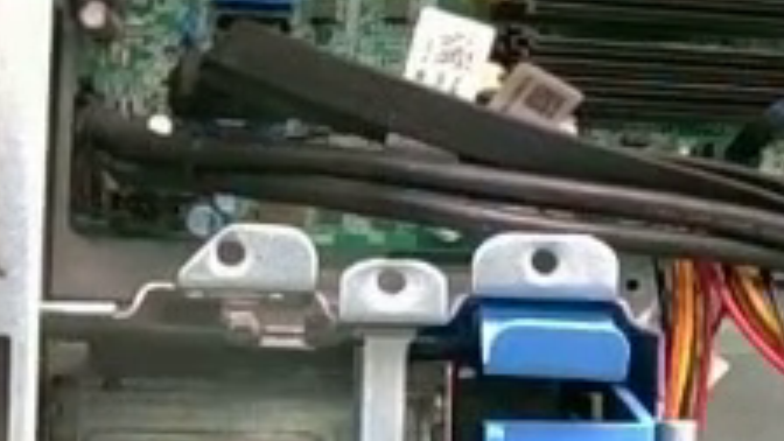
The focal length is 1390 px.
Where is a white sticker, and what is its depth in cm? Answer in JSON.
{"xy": [449, 54], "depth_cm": 23.8}
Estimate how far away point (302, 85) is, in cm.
23.7
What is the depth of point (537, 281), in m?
0.160
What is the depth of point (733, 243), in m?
0.247
